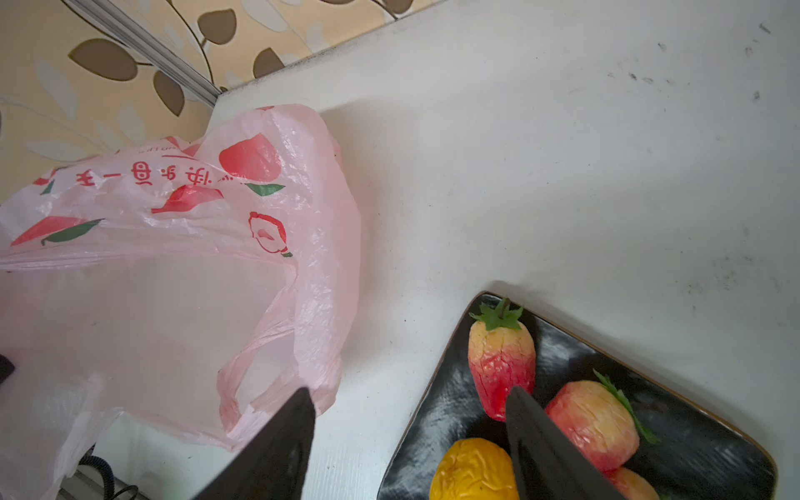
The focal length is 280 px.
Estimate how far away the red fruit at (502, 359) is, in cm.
20.8
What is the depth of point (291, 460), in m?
0.078
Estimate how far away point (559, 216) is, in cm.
27.2
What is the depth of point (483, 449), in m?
0.199
